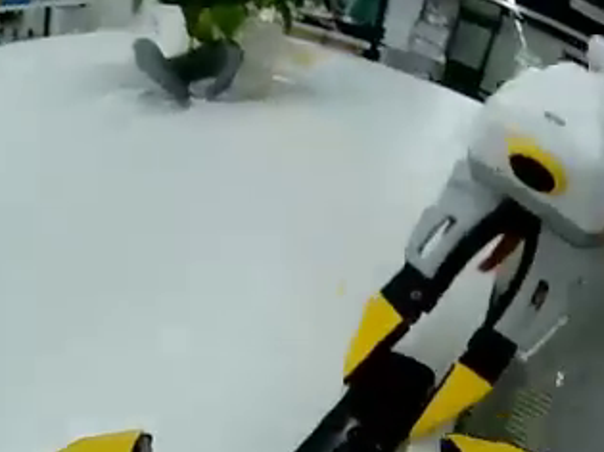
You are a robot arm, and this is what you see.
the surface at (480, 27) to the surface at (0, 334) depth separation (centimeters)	464.0
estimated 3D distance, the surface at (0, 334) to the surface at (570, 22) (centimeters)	572.3
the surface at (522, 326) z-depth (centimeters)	17.0
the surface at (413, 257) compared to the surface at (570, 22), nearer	surface at (413, 257)
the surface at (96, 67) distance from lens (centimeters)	63.4
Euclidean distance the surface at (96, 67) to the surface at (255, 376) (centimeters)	66.9
